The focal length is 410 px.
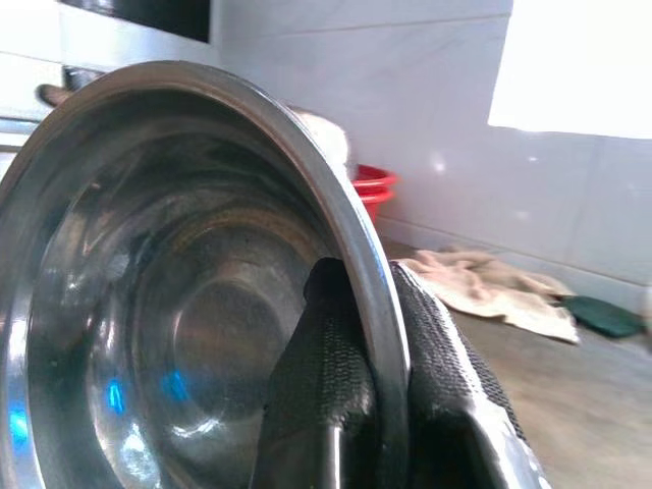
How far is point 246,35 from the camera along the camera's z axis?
2.838ft

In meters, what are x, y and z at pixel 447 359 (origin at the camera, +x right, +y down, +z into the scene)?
(0.018, 0.018, 0.061)

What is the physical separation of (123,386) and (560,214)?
531 mm

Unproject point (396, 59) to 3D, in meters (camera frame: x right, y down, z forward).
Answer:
(0.109, -0.284, 0.654)

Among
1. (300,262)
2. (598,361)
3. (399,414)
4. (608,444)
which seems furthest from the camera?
(598,361)

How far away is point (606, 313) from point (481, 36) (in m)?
0.390

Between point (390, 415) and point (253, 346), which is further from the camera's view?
point (253, 346)

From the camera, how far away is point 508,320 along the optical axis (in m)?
0.419

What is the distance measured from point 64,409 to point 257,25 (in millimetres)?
865

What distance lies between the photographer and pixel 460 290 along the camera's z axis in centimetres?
47.7

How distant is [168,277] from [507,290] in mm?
434

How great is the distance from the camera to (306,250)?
0.388ft

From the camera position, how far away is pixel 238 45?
88.3 cm

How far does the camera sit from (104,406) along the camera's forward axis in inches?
5.55

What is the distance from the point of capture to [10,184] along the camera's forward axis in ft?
0.395

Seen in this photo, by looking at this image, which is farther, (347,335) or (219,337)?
(219,337)

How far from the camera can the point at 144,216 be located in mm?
139

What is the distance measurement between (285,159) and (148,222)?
0.287ft

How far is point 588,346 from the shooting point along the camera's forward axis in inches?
15.17

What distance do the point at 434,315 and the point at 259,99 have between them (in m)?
0.048

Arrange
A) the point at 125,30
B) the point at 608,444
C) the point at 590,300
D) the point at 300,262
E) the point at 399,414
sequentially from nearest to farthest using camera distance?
the point at 399,414
the point at 300,262
the point at 608,444
the point at 590,300
the point at 125,30

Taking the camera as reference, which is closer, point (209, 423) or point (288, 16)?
point (209, 423)

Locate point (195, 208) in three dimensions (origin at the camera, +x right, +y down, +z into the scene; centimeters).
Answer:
(-4.4, -1.0, 13.6)
